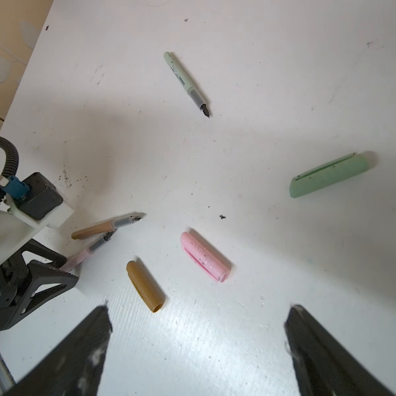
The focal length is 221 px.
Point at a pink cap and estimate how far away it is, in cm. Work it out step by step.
Location: (204, 256)
Opposite edges: (180, 236), (225, 278)
Size in the image = sqrt((225 - 180)**2 + (278 - 236)**2) = 62 px
Actual size ~ 5.7 cm
Depth = focal length * actual size / size in the image = 221 * 5.7 / 62 = 20.3 cm
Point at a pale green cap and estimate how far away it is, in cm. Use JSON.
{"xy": [329, 175], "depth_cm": 17.9}
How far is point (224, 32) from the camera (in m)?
0.28
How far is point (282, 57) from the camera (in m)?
0.23
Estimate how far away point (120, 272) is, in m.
0.27
